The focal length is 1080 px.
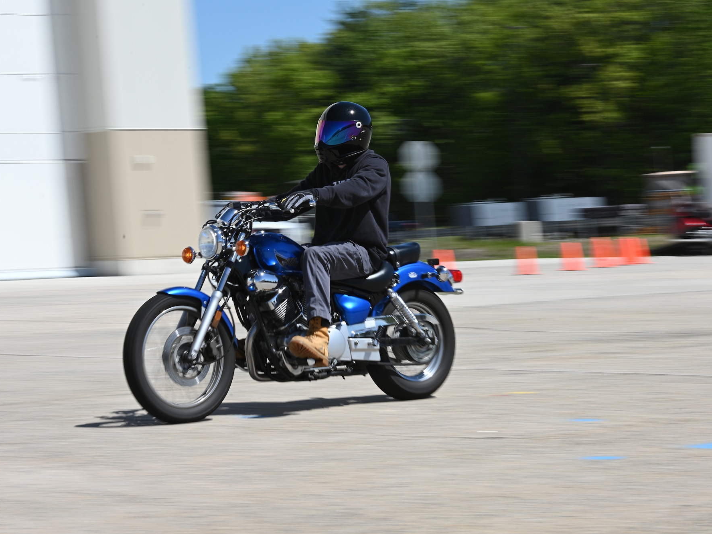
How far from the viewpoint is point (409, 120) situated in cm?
5481

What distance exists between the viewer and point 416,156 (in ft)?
80.4

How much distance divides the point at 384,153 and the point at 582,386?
49.1 metres

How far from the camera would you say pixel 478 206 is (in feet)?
124

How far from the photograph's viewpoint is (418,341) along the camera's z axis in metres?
6.98

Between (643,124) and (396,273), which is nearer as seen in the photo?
(396,273)

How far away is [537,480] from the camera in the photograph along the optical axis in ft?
15.2

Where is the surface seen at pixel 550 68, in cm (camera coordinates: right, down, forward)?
(837, -858, 4652)

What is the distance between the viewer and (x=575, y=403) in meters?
6.64

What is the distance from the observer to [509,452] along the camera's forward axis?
17.2 feet

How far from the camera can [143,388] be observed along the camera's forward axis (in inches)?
233

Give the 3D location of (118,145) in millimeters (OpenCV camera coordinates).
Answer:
(-5360, -2743, 24364)

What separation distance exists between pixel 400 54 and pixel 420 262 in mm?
49128

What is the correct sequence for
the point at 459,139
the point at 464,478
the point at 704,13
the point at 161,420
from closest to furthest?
1. the point at 464,478
2. the point at 161,420
3. the point at 704,13
4. the point at 459,139

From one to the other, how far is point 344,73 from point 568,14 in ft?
53.5

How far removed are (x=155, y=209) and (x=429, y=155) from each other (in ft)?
21.1

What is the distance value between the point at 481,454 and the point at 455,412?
1254mm

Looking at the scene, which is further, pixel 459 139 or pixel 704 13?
pixel 459 139

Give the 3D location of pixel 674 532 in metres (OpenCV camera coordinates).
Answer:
(1.13, 0.94, 3.84)

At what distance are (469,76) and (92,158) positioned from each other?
1223 inches

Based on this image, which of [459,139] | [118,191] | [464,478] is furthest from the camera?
[459,139]

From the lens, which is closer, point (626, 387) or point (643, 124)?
point (626, 387)

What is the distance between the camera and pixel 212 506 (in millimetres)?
4356
